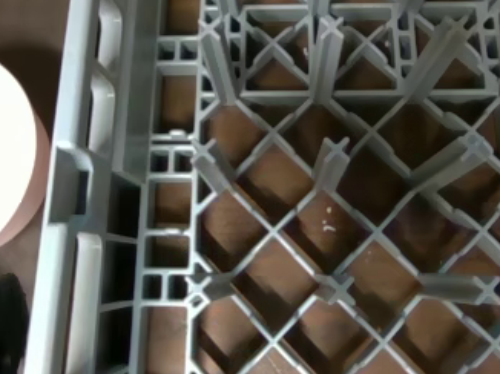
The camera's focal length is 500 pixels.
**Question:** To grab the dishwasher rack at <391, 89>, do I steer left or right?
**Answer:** From what I can see, right.

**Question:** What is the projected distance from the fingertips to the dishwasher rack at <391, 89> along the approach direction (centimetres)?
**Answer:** Roughly 20.1 centimetres.

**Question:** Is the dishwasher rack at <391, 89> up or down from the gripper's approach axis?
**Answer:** The gripper should go down.

